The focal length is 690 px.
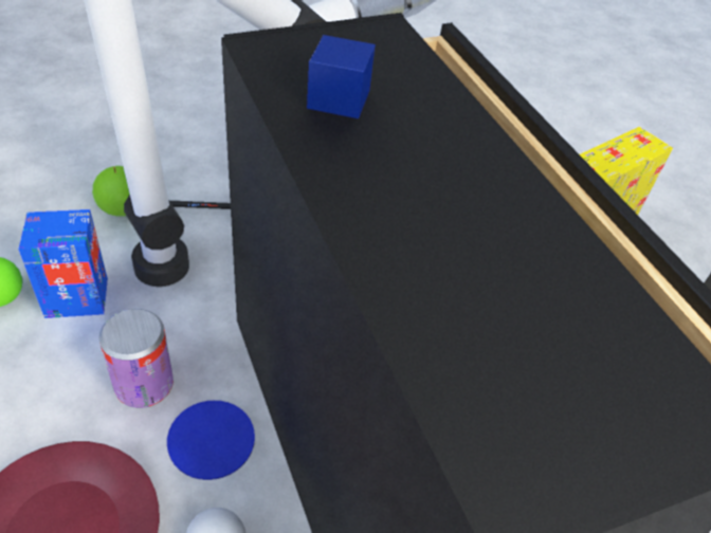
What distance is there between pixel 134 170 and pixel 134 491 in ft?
1.238

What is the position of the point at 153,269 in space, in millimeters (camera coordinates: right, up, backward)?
(-282, -4, -953)

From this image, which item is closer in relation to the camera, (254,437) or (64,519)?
(64,519)

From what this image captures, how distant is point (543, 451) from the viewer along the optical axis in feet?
1.227

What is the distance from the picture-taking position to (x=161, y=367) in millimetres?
808

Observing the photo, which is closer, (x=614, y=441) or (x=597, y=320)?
(x=614, y=441)

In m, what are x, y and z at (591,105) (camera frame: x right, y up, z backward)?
(0.472, 0.323, -1.404)

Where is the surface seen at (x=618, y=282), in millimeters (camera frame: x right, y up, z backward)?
(174, -11, -466)

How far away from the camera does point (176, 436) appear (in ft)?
2.679

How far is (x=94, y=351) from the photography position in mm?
892

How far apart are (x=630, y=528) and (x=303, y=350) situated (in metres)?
0.312

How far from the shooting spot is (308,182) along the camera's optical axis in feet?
1.669

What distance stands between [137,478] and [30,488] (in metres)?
0.117

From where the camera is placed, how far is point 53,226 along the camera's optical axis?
0.852m

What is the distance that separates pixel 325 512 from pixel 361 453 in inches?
7.78

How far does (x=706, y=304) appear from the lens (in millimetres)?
476

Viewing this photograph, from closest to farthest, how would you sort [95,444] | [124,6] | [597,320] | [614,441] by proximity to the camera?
[614,441] → [597,320] → [124,6] → [95,444]

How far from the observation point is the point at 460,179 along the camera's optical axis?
1.728ft

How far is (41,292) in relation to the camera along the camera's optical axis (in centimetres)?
88.2

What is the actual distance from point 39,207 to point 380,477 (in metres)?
0.822

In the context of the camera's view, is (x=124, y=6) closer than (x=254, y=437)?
Yes

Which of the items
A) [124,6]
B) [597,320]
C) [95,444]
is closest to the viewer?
[597,320]

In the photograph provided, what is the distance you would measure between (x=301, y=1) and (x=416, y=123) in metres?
0.340
